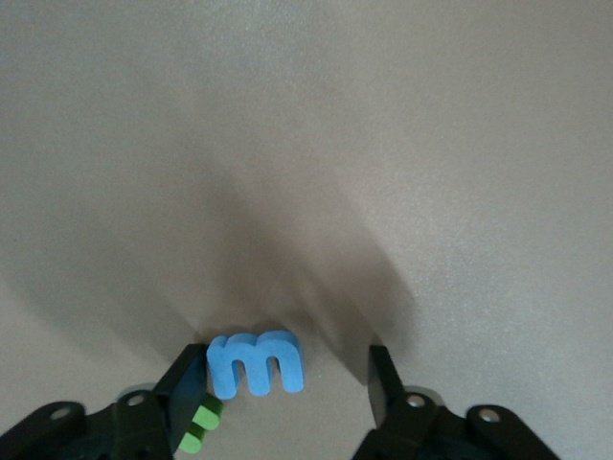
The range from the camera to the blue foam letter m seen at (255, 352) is 14.2 cm.
